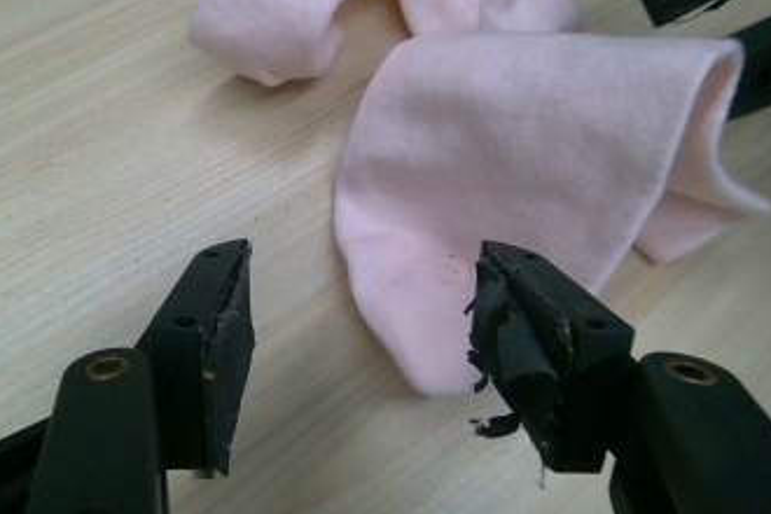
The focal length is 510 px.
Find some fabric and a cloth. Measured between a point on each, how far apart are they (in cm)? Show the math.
Fabric: pixel (545, 150), depth ≈ 12.9 cm
Cloth: pixel (262, 24), depth ≈ 13.4 cm
Difference in the image plane ≈ 8.0 cm
Depth difference = 13.4 − 12.9 = 0.5 cm
Straight-line distance = √(difference in the image plane² + depth difference²) = √(8.0² + 0.5²) = 8.0 cm
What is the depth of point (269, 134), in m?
0.157
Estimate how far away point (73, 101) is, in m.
0.152
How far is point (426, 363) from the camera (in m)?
0.130
